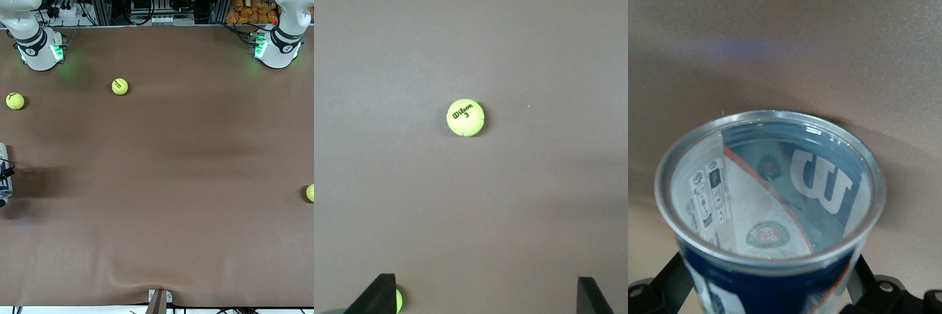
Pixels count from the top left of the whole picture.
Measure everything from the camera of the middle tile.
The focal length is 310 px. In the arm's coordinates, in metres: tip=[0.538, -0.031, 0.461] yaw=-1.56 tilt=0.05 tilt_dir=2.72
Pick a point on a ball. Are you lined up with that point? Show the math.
Ball: at (465, 118)
Going straight down, the gripper lands at: (506, 178)
Error right in the image: about -0.069 m
Error up in the image: about 0.118 m
Image right, in the arm's axes = (cos(yaw), sin(yaw)) = (cos(-1.56), sin(-1.56)) = (0.011, -1.000)
Image up, in the arm's axes = (-sin(yaw), cos(yaw)) = (1.000, 0.011)
Move = error right * image right + error up * image up = -0.069 * (0.011, -1.000) + 0.118 * (1.000, 0.011) = (0.117, 0.070) m
Target = tip + move = (0.538, -0.031) + (0.117, 0.070) = (0.655, 0.039) m
Distance to move = sqrt(0.117^2 + 0.070^2) = 0.136 m
Lined up (within 0.02 m)? 0.136 >= 0.02, so no
